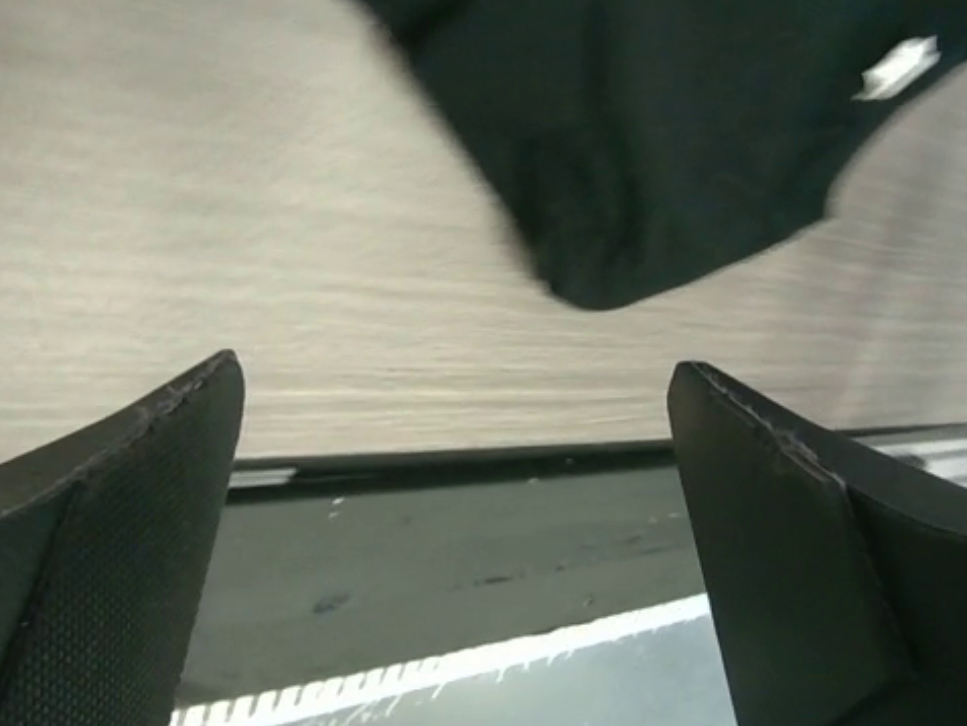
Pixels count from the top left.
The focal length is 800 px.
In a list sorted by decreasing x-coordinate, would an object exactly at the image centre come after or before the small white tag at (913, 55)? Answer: after
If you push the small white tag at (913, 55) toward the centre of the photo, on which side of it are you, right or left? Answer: right
